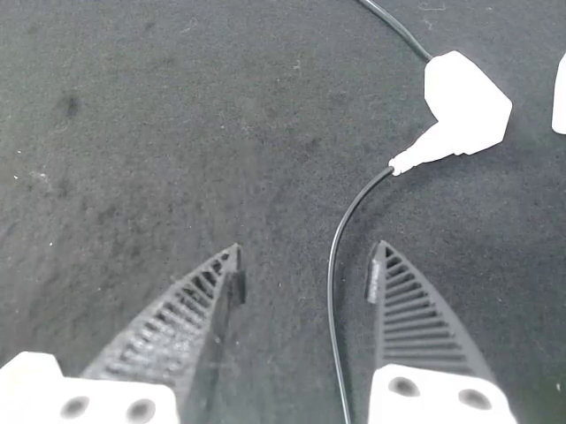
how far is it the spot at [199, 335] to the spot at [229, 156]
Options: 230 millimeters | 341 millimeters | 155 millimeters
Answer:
155 millimeters
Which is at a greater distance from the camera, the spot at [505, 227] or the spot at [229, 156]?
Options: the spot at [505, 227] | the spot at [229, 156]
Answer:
the spot at [229, 156]
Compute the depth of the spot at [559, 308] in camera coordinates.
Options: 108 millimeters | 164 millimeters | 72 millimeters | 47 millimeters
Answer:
164 millimeters
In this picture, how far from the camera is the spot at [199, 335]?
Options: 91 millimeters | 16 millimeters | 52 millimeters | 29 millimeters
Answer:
91 millimeters
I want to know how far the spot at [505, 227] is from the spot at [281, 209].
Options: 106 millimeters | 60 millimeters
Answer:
106 millimeters
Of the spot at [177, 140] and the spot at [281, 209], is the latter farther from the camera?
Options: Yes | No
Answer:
No
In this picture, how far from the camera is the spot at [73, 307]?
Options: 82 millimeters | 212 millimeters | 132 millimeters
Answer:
212 millimeters
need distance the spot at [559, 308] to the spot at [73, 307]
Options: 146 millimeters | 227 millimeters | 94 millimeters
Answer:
227 millimeters
